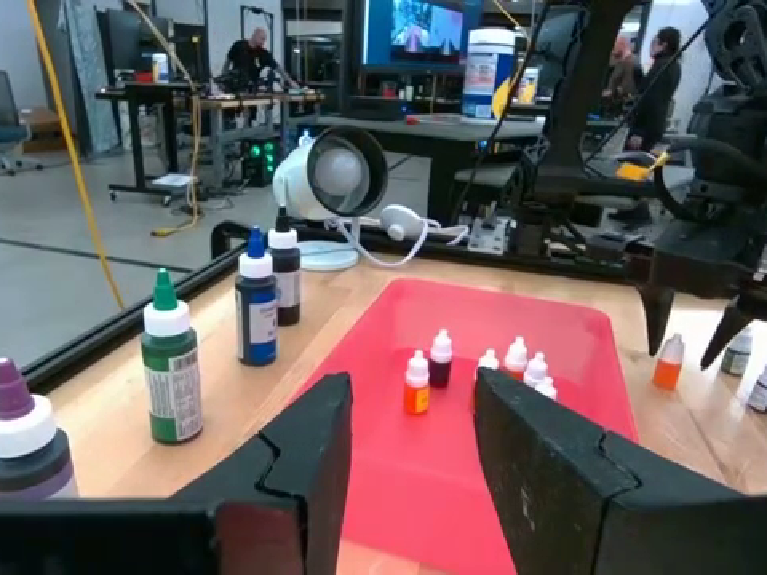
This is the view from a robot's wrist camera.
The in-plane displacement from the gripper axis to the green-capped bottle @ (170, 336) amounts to 12.9 centimeters to the left and 7.8 centimeters down.
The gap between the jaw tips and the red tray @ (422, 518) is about 18.2 centimeters.
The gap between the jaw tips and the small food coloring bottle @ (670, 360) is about 42.5 centimeters.
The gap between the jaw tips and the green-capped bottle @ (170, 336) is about 24.6 centimeters.
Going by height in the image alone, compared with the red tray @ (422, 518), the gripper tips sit higher.
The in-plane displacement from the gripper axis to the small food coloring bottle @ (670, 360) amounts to 25.7 centimeters to the right and 15.0 centimeters down.
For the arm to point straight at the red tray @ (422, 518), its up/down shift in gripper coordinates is 14.2 centimeters down.
